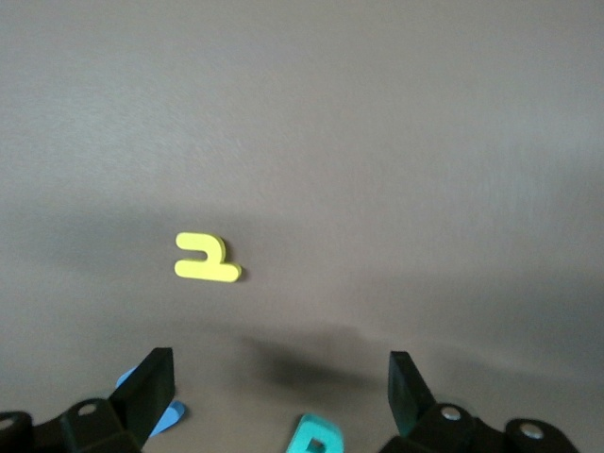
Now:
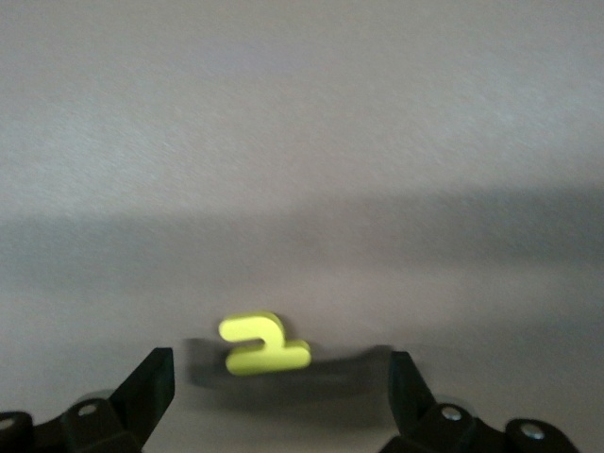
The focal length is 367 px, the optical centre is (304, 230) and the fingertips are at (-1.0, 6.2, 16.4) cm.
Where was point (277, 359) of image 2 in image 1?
[213, 271]
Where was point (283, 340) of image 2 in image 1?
[222, 258]
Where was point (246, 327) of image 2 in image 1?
[196, 240]
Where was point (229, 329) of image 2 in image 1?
[183, 239]
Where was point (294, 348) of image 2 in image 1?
[229, 266]
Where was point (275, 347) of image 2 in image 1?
[214, 261]
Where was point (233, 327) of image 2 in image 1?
[187, 237]
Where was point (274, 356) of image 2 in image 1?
[211, 267]
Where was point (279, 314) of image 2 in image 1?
[225, 240]
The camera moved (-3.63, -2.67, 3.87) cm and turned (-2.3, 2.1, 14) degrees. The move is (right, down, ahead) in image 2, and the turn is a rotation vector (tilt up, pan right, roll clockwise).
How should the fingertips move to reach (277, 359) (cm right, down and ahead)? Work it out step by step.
Same point in image 1: (213, 271)
Lens distortion: small
Corrected for the turn = (213, 271) rotated by (2.3, -2.1, -14) degrees = (210, 279)
Parallax in y = 279 − 359 = -80 px
Pixels from centre = 279 − 230 = 49 px
Depth = (focal length × move down − pixels from centre × move ahead) / parallax = (367 × (-2.67) − 49 × 3.87) / (-80) = (-979.89 − 189.63) / (-80) = -1169.52 / (-80) = 14.6 cm
Right of the camera = (x − centre x) × depth / focal length = (277 − 304) × 14.6 / 367 = -1.1 cm
Down from the camera = (y − centre y) × depth / focal length = (359 − 230) × 14.6 / 367 = 5.1 cm
Offset = (right, down, depth) − fingertips = (-1.1, 5.1, 14.6) − (-1.0, 6.2, 16.4) = (-0.1, -1.1, -1.8) cm
Is that point where the fingertips would close? maybe
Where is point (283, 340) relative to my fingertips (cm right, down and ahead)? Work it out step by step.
Same point in image 1: (222, 258)
Lens distortion: small
Corrected for the turn = (222, 258) rotated by (2.3, -2.1, -14) degrees = (216, 264)
Parallax in y = 264 − 340 = -76 px
Pixels from centre = 264 − 230 = 34 px
Depth = (focal length × move down − pixels from centre × move ahead) / parallax = (367 × (-2.67) − 34 × 3.87) / (-76) = (-979.89 − 131.58) / (-76) = -1111.47 / (-76) = 14.6 cm
Right of the camera = (x − centre x) × depth / focal length = (283 − 304) × 14.6 / 367 = -0.8 cm
Down from the camera = (y − centre y) × depth / focal length = (340 − 230) × 14.6 / 367 = 4.4 cm
Offset = (right, down, depth) − fingertips = (-0.8, 4.4, 14.6) − (-1.0, 6.2, 16.4) = (0.2, -1.8, -1.8) cm
Is that point where the fingertips would close? no
